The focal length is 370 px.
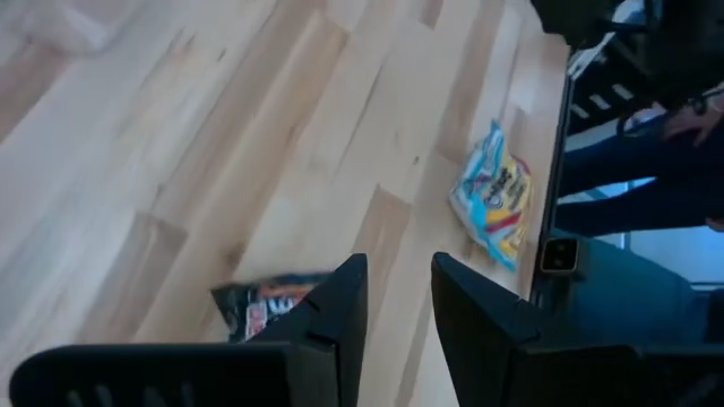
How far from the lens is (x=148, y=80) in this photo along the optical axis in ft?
0.958

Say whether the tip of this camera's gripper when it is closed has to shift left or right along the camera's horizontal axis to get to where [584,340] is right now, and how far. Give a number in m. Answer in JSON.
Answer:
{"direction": "right", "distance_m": 0.026}

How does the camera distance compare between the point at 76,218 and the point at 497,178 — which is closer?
the point at 76,218

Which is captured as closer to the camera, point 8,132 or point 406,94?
point 8,132

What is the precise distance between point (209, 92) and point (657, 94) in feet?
2.605

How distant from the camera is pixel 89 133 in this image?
26.6 cm

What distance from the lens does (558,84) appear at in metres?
0.560

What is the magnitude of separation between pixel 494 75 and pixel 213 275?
1.404 ft

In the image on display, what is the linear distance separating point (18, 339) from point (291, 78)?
0.281 m

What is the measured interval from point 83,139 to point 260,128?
0.130m

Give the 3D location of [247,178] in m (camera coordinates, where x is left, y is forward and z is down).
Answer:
(0.101, 0.313, -0.025)

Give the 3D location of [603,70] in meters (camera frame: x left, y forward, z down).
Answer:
(-0.451, 0.686, -0.259)

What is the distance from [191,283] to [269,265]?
2.38 inches

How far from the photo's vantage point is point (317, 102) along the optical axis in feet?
1.180

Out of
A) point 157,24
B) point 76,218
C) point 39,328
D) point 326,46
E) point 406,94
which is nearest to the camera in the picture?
point 39,328

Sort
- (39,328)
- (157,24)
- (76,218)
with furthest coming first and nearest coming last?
1. (157,24)
2. (76,218)
3. (39,328)

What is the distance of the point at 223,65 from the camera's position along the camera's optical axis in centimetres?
32.4

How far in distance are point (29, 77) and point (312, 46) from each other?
0.746 feet

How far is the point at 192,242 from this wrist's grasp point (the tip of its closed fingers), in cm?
22.5

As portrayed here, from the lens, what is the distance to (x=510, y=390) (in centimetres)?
6.0

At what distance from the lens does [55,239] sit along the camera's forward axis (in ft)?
0.799

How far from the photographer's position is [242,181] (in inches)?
12.21

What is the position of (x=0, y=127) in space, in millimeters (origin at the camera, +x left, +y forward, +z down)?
(244, 243, -54)

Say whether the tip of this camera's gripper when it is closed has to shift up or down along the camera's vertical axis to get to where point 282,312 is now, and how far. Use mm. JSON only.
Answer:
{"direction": "down", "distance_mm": 56}

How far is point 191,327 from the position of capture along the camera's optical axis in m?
0.271

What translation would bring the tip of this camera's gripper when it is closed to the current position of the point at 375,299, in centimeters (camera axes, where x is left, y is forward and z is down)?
(0.1, 23.5, 6.7)

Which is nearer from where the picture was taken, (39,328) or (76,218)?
(39,328)
